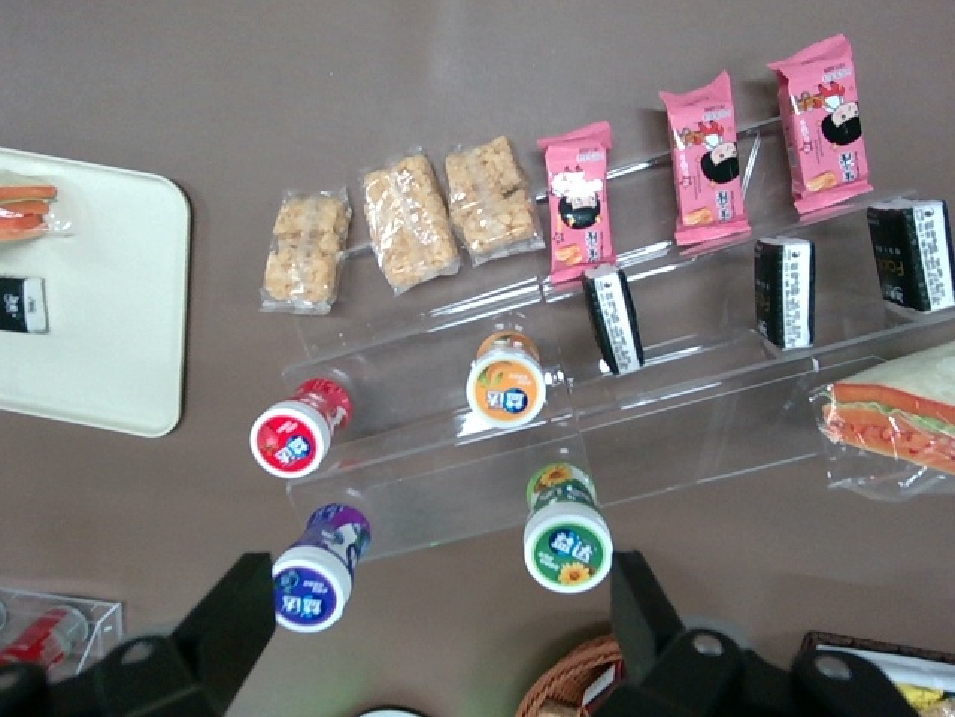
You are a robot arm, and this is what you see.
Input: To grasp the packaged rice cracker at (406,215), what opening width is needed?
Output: 7.3 cm
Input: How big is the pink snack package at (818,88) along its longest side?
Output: 11.9 cm
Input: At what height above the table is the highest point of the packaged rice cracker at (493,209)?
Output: 6.1 cm
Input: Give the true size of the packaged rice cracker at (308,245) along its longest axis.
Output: 11.0 cm
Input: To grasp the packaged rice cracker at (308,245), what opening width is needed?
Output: 6.5 cm
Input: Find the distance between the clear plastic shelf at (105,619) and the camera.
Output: 65.3 cm
